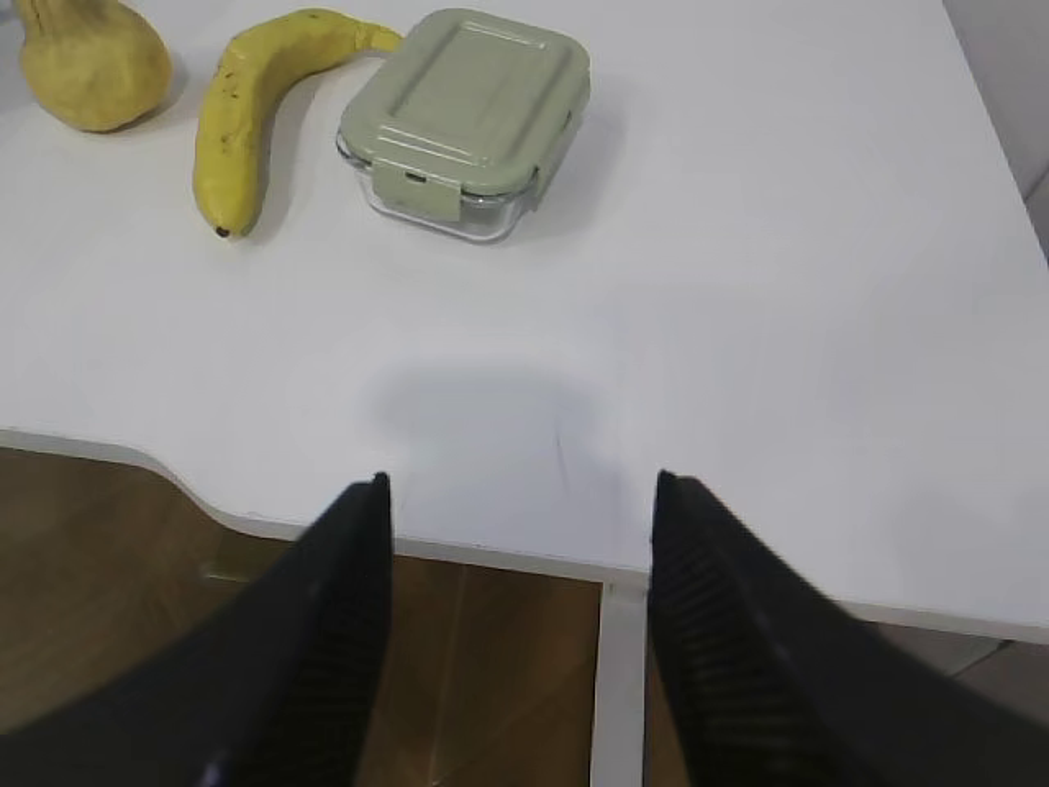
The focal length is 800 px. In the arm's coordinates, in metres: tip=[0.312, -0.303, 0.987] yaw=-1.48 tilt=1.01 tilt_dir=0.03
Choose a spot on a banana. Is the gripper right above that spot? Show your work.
Banana: pixel (254, 115)
Spot straight below the gripper: (457, 742)
Offset right in the image ~ -0.119 m
Offset up in the image ~ 0.307 m
Image right, in the arm's axes = (cos(yaw), sin(yaw)) = (cos(-1.48), sin(-1.48)) = (0.091, -0.996)
Image up, in the arm's axes = (-sin(yaw), cos(yaw)) = (0.996, 0.091)
Move = offset right * image right + offset up * image up = -0.119 * (0.091, -0.996) + 0.307 * (0.996, 0.091) = (0.295, 0.146) m
New position = tip + move = (0.312, -0.303) + (0.295, 0.146) = (0.607, -0.157) m
Distance to move = sqrt(0.295**2 + 0.146**2) = 0.329 m
Lined up (within 0.02 m)? 0.329 >= 0.02, so no
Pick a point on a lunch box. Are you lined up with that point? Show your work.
Lunch box: pixel (467, 120)
Spot straight below the gripper: (457, 742)
Offset right in the image ~ -0.006 m
Offset up in the image ~ 0.276 m
Image right, in the arm's axes = (cos(yaw), sin(yaw)) = (cos(-1.48), sin(-1.48)) = (0.091, -0.996)
Image up, in the arm's axes = (-sin(yaw), cos(yaw)) = (0.996, 0.091)
Move = offset right * image right + offset up * image up = -0.006 * (0.091, -0.996) + 0.276 * (0.996, 0.091) = (0.274, 0.031) m
New position = tip + move = (0.312, -0.303) + (0.274, 0.031) = (0.586, -0.272) m
Distance to move = sqrt(0.274**2 + 0.031**2) = 0.276 m
Lined up (within 0.02 m)? 0.276 >= 0.02, so no
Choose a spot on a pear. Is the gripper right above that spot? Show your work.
Pear: pixel (90, 63)
Spot straight below the gripper: (457, 742)
Offset right in the image ~ -0.202 m
Offset up in the image ~ 0.321 m
Image right, in the arm's axes = (cos(yaw), sin(yaw)) = (cos(-1.48), sin(-1.48)) = (0.091, -0.996)
Image up, in the arm's axes = (-sin(yaw), cos(yaw)) = (0.996, 0.091)
Move = offset right * image right + offset up * image up = -0.202 * (0.091, -0.996) + 0.321 * (0.996, 0.091) = (0.301, 0.230) m
New position = tip + move = (0.312, -0.303) + (0.301, 0.230) = (0.613, -0.073) m
Distance to move = sqrt(0.301**2 + 0.230**2) = 0.379 m
Lined up (within 0.02 m)? 0.379 >= 0.02, so no
